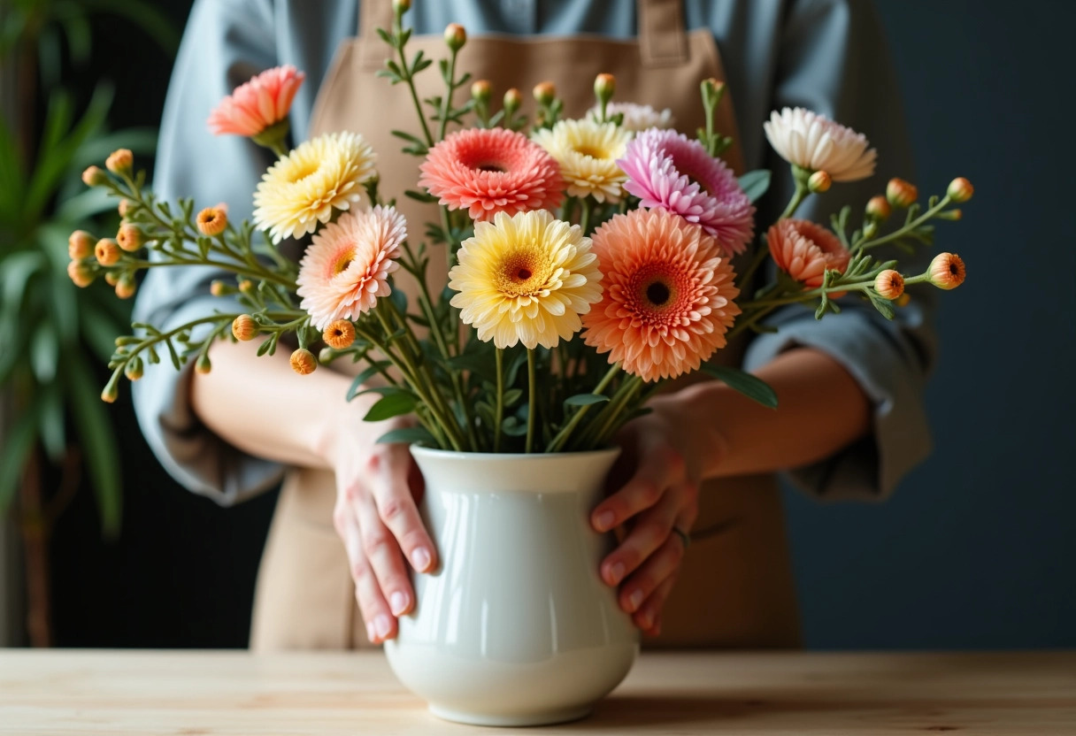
Q: Estimate the true distance between the white ceramic vase at (514, 592) and the surface at (779, 34). Answer in metres. Leave out the unit.
A: 0.75
Q: From this vantage point, how far off is the white ceramic vase in metres? Leave out the unit.
A: 1.22
Q: what's the real distance the surface at (667, 348) to the surface at (410, 530)
Answer in metres. Leave out the unit.
A: 0.26
